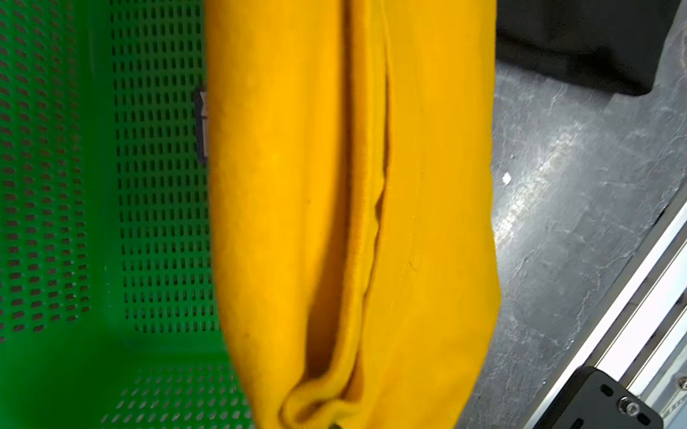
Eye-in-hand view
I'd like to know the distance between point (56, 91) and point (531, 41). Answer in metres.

Approximately 0.331 metres

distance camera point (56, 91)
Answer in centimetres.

Approximately 22.9 centimetres

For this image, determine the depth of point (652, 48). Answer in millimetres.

Approximately 285 millimetres

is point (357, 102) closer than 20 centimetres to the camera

Yes

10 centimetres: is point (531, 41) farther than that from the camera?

Yes

